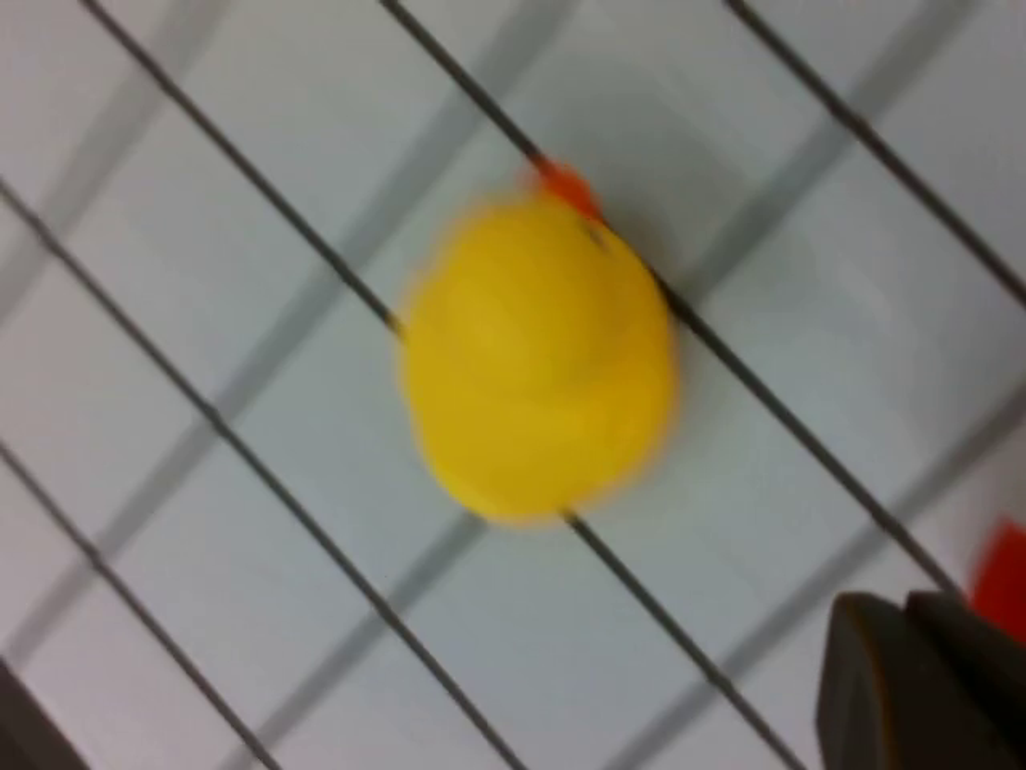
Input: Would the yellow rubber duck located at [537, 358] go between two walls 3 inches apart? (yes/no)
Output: Yes.
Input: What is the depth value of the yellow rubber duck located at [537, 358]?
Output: 14.0 centimeters.
